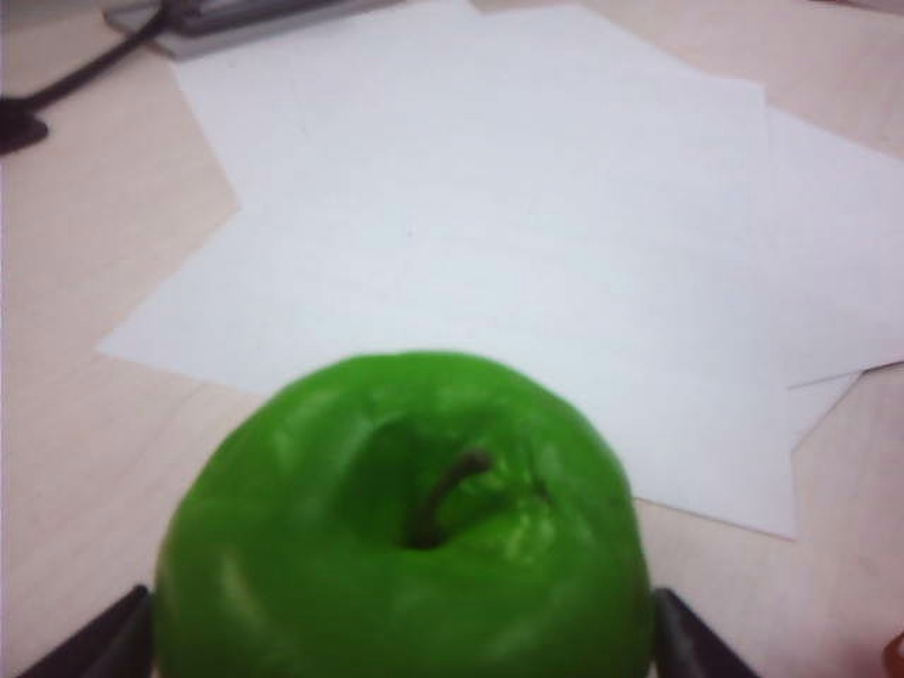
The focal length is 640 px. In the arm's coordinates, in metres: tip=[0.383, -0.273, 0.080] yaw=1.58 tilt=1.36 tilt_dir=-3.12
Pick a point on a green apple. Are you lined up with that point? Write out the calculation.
Green apple: pixel (404, 530)
Where the gripper would land if it went straight down: (401, 597)
Gap right in the image ≈ 0.000 m
Gap up in the image ≈ 0.007 m
Image right, in the arm's axes = (cos(yaw), sin(yaw)) = (cos(1.58), sin(1.58)) = (-0.009, 1.000)
Image up, in the arm's axes = (-sin(yaw), cos(yaw)) = (-1.000, -0.009)
Move = gap right × image right + gap up × image up = 0.000 × (-0.009, 1.000) + 0.007 × (-1.000, -0.009) = (-0.007, 0.000) m
New position = tip + move = (0.383, -0.273) + (-0.007, 0.000) = (0.376, -0.273) m
Length of the move = √((-0.007)² + 0.000²) = 0.007 m
Lined up (within 0.02 m)? 0.007 < 0.02, so yes
